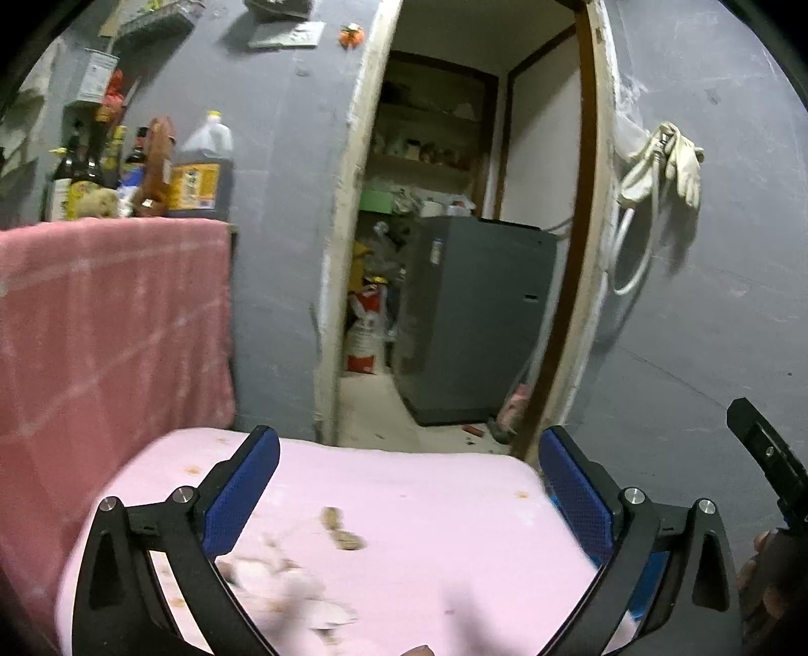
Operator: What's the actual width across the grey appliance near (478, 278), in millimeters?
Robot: 641 mm
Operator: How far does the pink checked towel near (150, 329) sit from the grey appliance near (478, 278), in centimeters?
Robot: 101.0 cm
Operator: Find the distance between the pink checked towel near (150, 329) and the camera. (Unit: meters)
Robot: 0.284 m
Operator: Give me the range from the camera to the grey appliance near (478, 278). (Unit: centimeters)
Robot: 108.7 cm
